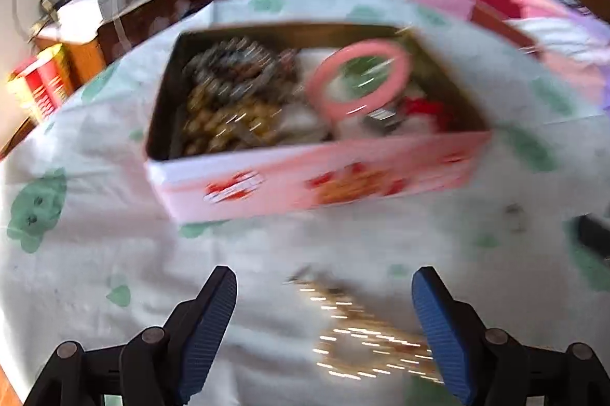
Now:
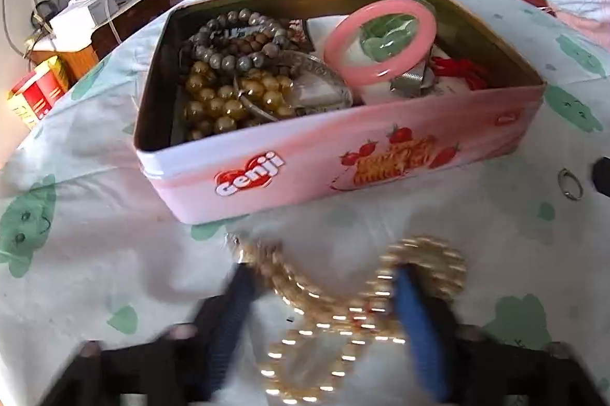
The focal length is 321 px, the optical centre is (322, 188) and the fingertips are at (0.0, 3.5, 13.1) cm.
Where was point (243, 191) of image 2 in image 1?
[227, 201]
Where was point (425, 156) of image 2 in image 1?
[381, 185]
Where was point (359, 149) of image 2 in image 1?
[324, 176]
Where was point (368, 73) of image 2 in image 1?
[342, 110]
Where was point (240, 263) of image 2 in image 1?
[218, 265]
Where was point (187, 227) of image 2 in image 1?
[179, 225]
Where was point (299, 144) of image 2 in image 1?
[276, 168]
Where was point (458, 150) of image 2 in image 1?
[412, 182]
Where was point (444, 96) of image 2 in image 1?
[403, 136]
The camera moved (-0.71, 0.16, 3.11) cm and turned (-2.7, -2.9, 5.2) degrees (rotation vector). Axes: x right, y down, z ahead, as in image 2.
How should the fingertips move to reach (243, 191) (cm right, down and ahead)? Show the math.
Match in image 1: (227, 201)
Lens distortion: small
Corrected for the turn = (227, 201) rotated by (2.7, 2.9, -5.2) degrees = (245, 194)
Shift in y = 194 - 191 = 3 px, too small to triangulate
Depth ≈ 12.7 cm
Right of the camera = (x - centre x) * depth / focal length = (243 - 322) * 12.7 / 321 = -3.1 cm
Down from the camera = (y - centre y) * depth / focal length = (191 - 188) * 12.7 / 321 = 0.1 cm
From the fingertips = (right, down, depth) - fingertips = (-3.1, 0.1, 12.7) - (0.0, 3.5, 13.1) = (-3.1, -3.4, -0.4) cm
Would closing now pinch that exact spot? no
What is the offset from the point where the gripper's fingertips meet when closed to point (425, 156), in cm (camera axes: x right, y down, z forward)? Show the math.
Match in image 1: (381, 185)
Lens distortion: too large to triangulate
Depth ≈ 14.1 cm
Right of the camera ≈ 4.7 cm
Down from the camera ≈ -1.4 cm
From the fingertips = (right, down, depth) - fingertips = (4.7, -1.4, 14.1) - (0.0, 3.5, 13.1) = (4.7, -4.9, 1.0) cm
Would closing now pinch that exact spot? no
